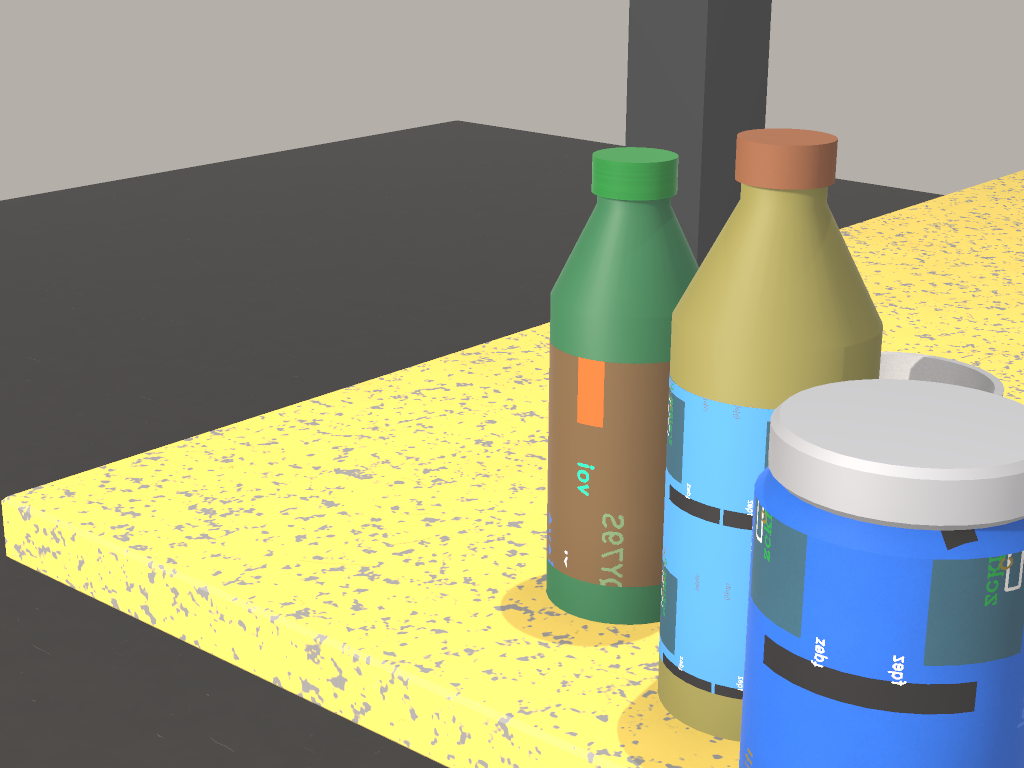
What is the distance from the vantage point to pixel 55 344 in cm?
386.0

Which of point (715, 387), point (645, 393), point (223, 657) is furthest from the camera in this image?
point (223, 657)

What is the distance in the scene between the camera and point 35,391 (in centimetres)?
353.9

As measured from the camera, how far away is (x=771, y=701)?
41.7 cm

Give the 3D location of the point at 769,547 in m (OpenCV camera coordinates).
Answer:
(0.062, 0.039, 0.409)

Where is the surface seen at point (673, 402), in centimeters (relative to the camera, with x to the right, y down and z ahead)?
(5.0, 0.6, 52.8)

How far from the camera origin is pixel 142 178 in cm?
567.7

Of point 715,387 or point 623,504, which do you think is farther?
point 623,504

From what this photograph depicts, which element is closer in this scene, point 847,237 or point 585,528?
point 585,528

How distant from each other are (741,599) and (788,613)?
11.8cm

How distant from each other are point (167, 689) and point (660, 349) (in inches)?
73.48

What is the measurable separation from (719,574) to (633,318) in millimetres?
101

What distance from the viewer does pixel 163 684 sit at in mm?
2337

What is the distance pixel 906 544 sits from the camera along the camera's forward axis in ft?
1.263

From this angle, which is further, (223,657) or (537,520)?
(537,520)

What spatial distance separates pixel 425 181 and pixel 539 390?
15.911 feet

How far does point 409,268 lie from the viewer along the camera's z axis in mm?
4547

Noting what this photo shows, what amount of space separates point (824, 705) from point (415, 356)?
134.03 inches

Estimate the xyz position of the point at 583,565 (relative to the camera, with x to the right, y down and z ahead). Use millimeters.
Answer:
(26, 66, 614)

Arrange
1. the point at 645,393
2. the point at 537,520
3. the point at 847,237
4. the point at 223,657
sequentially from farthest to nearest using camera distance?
the point at 847,237
the point at 537,520
the point at 223,657
the point at 645,393

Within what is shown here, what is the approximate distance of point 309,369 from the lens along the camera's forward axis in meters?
3.696

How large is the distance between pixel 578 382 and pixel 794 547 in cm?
20.3

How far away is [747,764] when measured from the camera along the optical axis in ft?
1.424
